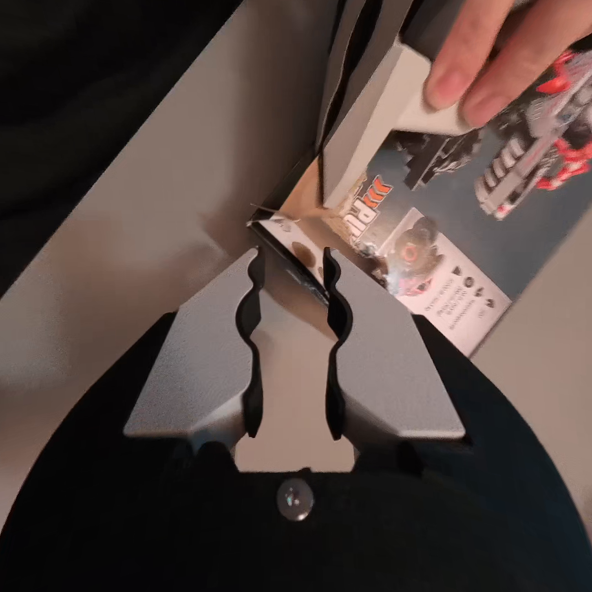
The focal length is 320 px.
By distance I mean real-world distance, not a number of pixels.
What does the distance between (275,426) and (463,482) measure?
0.722 feet

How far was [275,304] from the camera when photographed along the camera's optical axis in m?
0.25

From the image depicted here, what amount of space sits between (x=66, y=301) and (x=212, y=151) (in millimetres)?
150

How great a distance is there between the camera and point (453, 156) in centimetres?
15.8

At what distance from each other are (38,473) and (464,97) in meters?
0.17

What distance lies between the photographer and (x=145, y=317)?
0.771 feet

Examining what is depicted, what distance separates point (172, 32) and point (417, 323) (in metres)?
0.28

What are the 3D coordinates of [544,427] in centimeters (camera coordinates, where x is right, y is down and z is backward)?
(22.8, 11.9, -29.8)

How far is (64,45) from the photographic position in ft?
0.63

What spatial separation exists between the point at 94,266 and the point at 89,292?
0.02 meters

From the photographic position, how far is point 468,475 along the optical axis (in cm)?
5.8

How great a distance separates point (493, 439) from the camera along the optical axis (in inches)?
2.51

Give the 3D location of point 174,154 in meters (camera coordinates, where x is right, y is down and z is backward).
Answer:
(-0.088, -0.104, -0.223)

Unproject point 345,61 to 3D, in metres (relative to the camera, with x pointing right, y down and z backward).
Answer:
(0.020, -0.096, -0.123)

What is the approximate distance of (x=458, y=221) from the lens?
0.537 feet

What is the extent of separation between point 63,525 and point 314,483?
40mm

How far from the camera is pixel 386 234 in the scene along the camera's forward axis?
15.9 centimetres

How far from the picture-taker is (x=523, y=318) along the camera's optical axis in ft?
0.92
